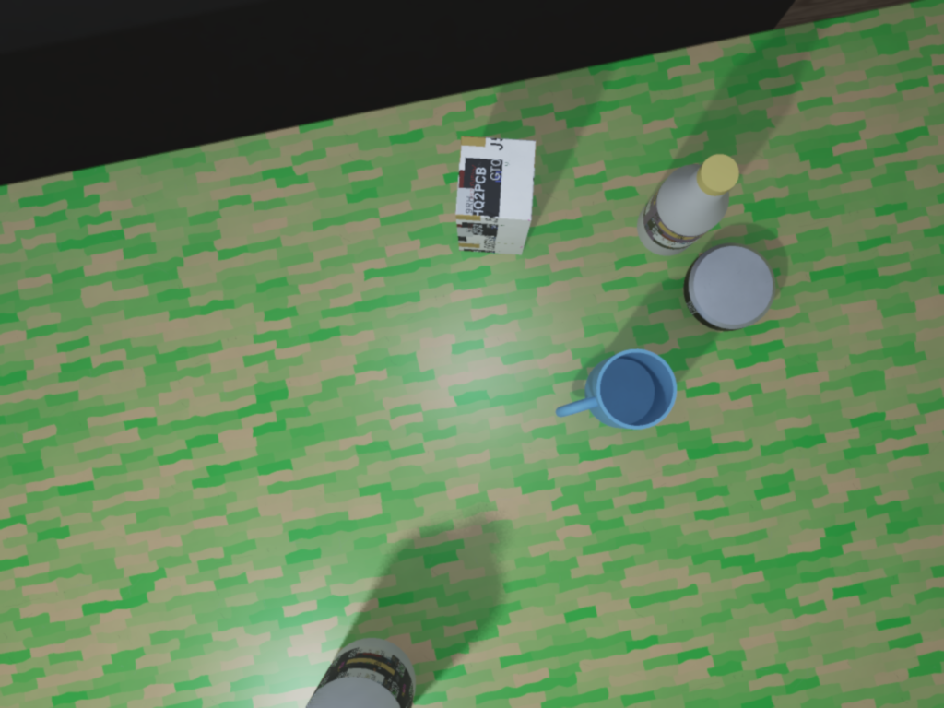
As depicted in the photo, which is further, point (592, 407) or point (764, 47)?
point (764, 47)

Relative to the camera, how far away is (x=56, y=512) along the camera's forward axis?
40.90 inches

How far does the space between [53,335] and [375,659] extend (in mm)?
459

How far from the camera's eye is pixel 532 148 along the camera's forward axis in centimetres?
87.1

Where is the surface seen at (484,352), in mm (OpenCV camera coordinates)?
(13, -1, 1047)

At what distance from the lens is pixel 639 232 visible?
104.6cm

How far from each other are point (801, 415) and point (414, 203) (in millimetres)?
444

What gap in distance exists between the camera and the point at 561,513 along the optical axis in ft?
3.402

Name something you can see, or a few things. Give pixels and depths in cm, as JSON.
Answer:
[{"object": "can", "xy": [729, 287], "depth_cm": 101.5}, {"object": "box", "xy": [494, 194], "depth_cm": 86.9}]

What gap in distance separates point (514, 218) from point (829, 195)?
379 millimetres

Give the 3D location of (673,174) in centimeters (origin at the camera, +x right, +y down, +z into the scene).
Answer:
(17.6, -15.7, 91.2)

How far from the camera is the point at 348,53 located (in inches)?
63.55

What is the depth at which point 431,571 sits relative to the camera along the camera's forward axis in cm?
103.4

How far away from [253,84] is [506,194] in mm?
927

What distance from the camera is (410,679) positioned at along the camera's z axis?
98.2 cm

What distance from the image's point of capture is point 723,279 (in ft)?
3.332

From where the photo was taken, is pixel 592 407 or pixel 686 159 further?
pixel 686 159

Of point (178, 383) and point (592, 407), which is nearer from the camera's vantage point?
point (592, 407)
